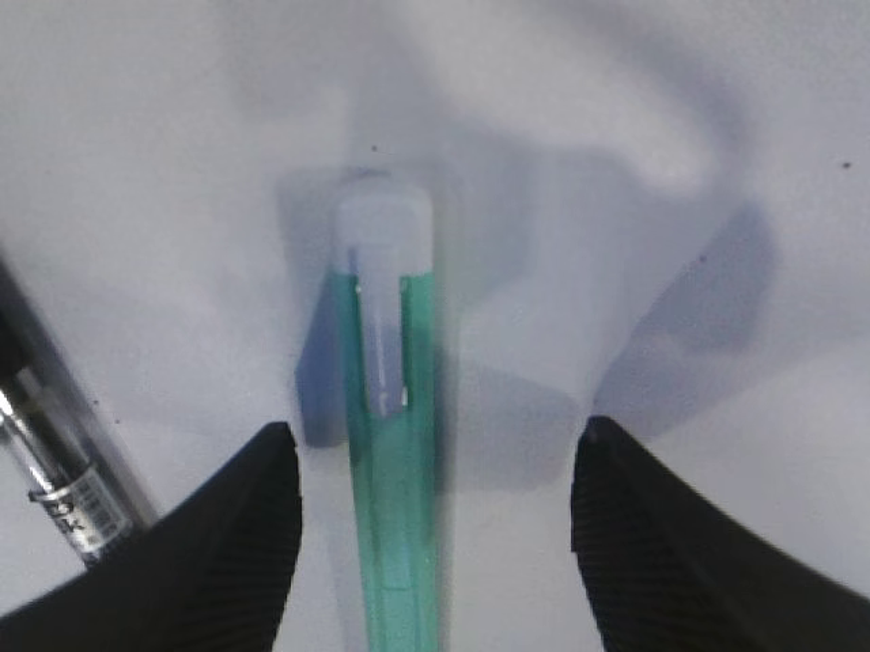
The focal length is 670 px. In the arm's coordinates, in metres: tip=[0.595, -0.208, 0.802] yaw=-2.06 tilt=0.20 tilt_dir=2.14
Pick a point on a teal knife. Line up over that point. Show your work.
Teal knife: at (392, 491)
Spot straight below the gripper: (430, 440)
Offset right in the image ≈ -0.007 m
Offset up in the image ≈ -0.007 m
Image right, in the arm's axes = (cos(yaw), sin(yaw)) = (cos(-2.06), sin(-2.06)) = (-0.470, -0.883)
Image up, in the arm's axes = (-sin(yaw), cos(yaw)) = (0.883, -0.470)
Move = offset right * image right + offset up * image up = -0.007 * (-0.470, -0.883) + (-0.007) * (0.883, -0.470) = (-0.003, 0.009) m
New position = tip + move = (0.595, -0.208) + (-0.003, 0.009) = (0.592, -0.199) m
Length of the move = sqrt((-0.003)^2 + 0.009^2) = 0.009 m
Lined up before the move (within 0.02 m)? 0.009 < 0.02, so yes
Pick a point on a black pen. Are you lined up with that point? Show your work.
Black pen: at (55, 450)
Spot straight below the gripper: (430, 440)
Offset right in the image ≈ -0.069 m
Offset up in the image ≈ -0.004 m
Image right, in the arm's axes = (cos(yaw), sin(yaw)) = (cos(-2.06), sin(-2.06)) = (-0.470, -0.883)
Image up, in the arm's axes = (-sin(yaw), cos(yaw)) = (0.883, -0.470)
Move = offset right * image right + offset up * image up = -0.069 * (-0.470, -0.883) + (-0.004) * (0.883, -0.470) = (0.029, 0.063) m
New position = tip + move = (0.595, -0.208) + (0.029, 0.063) = (0.624, -0.145) m
Length of the move = sqrt(0.029^2 + 0.063^2) = 0.069 m
Lined up (within 0.02 m)? 0.069 >= 0.02, so no
